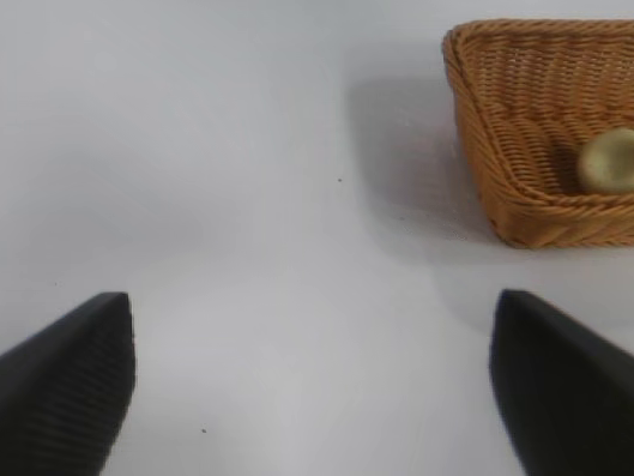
Distance from camera to the pastry at (x=622, y=161): does it exceed 8 inches?
Answer:
yes
Note to self: check how much farther point (x=195, y=95) is from the camera than the basket at (x=494, y=150).
Answer:
It's 5.4 inches deeper.
Which is closest to the camera between point (x=332, y=308) and point (x=628, y=421)?
Answer:
point (x=628, y=421)
Is point (x=96, y=342) in front of point (x=102, y=206), as seen from the camera?
Answer:
yes
For point (x=61, y=235) and point (x=458, y=6), which is farther from the camera?
Answer:
Looks like point (x=458, y=6).
